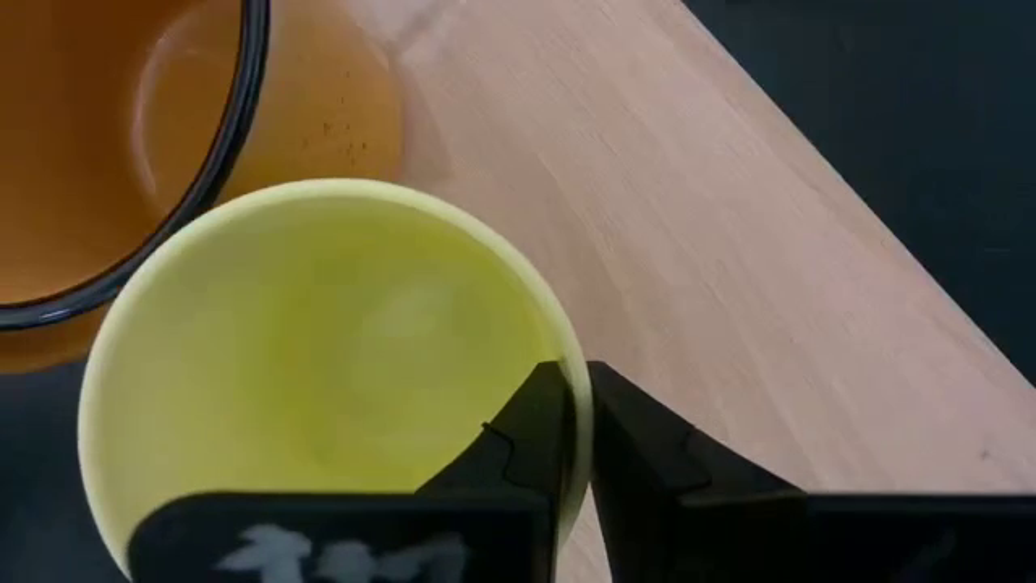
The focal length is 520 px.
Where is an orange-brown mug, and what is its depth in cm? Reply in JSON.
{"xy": [188, 102], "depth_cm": 17.5}
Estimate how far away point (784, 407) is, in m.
0.169
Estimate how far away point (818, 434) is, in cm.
16.8
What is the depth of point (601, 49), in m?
0.167
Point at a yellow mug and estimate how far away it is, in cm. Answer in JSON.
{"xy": [335, 323], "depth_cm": 13.5}
